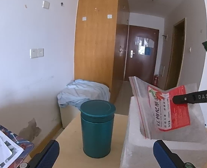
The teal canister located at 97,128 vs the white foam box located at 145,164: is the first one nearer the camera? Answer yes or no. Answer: no
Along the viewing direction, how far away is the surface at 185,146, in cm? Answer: About 12.3 centimetres.
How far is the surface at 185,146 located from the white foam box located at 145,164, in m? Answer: ~0.072 metres
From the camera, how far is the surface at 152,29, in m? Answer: Estimated at 3.405 metres.
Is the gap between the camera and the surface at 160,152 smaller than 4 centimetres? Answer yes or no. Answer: no
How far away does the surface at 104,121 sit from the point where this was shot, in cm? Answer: About 24.3 centimetres from the camera.
